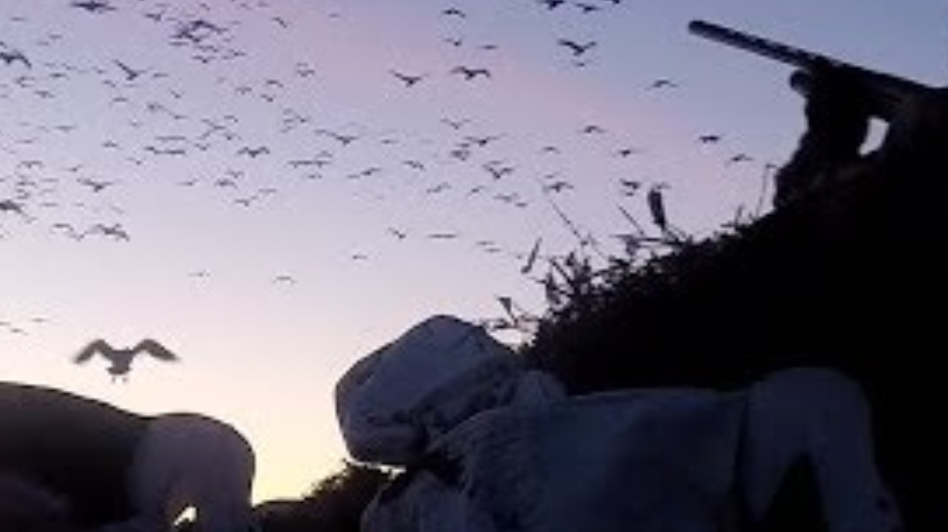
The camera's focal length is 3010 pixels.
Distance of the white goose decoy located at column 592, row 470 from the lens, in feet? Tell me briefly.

Approximately 10.0 ft.

